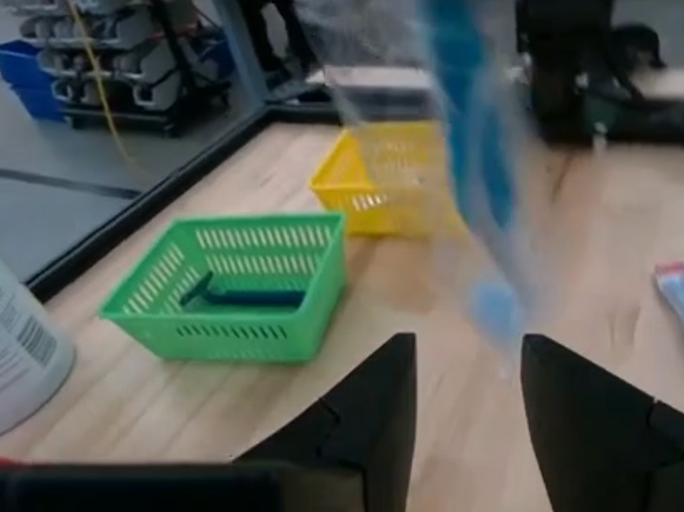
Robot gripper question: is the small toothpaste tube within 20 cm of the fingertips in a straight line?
no

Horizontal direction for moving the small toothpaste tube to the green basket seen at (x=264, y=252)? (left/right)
left

